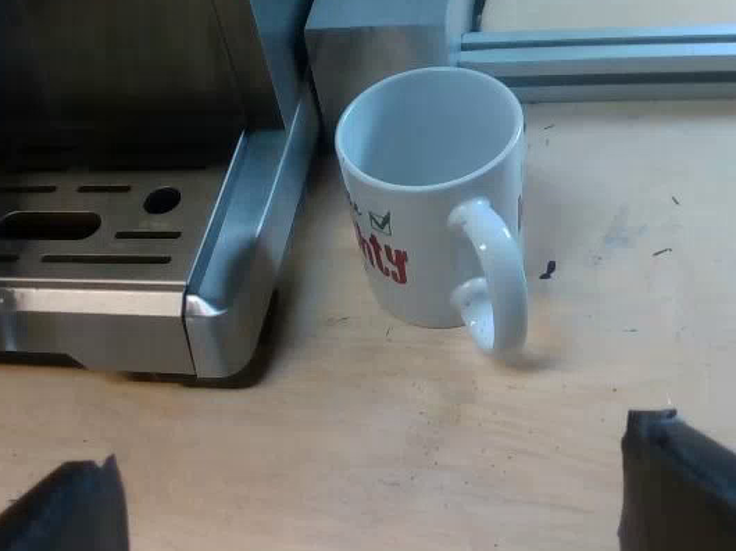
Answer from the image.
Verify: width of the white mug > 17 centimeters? Nope.
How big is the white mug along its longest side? 12.1 centimeters.
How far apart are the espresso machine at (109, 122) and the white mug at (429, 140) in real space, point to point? 17.9 centimeters.
